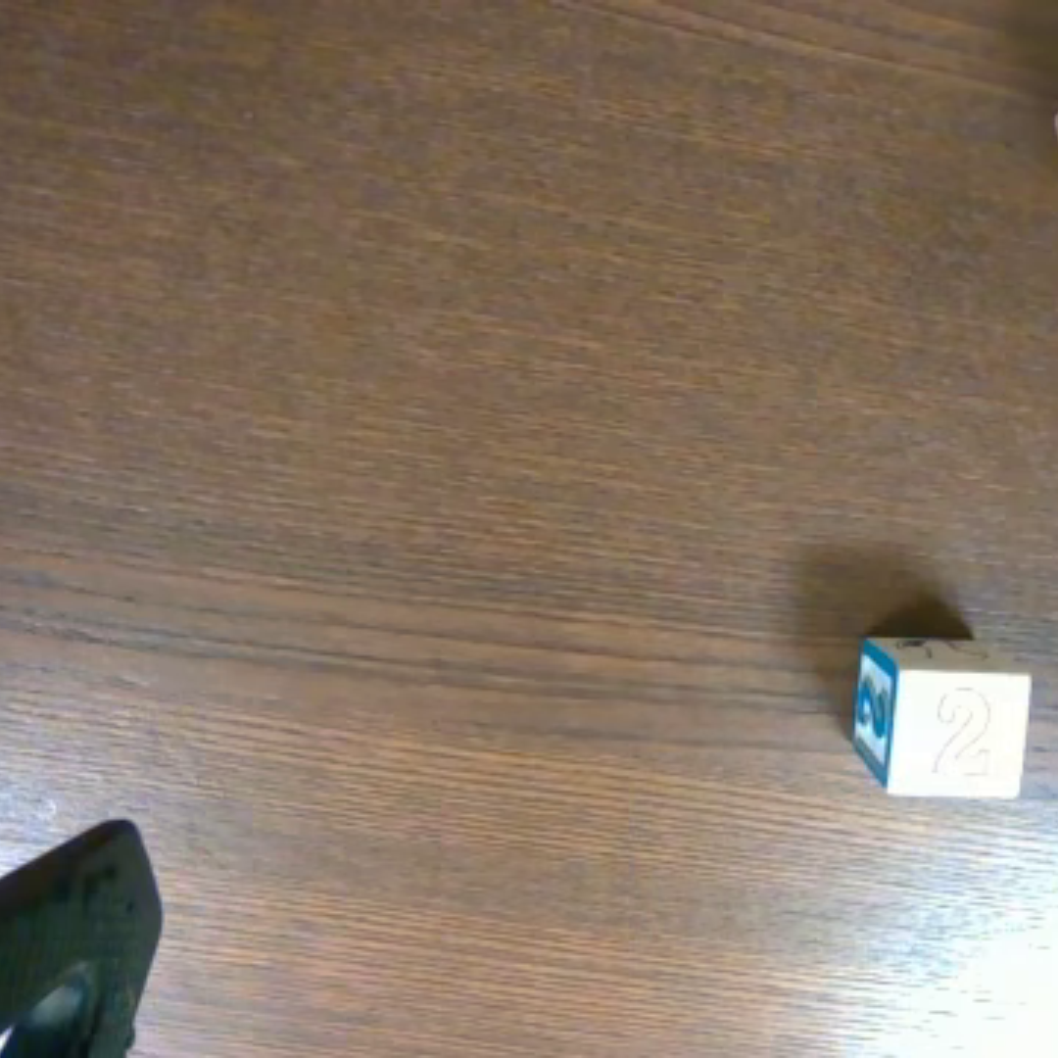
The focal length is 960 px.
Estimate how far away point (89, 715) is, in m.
0.23
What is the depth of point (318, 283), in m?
0.22
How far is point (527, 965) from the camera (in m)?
0.25
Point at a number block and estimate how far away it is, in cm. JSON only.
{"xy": [938, 721], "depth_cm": 21.1}
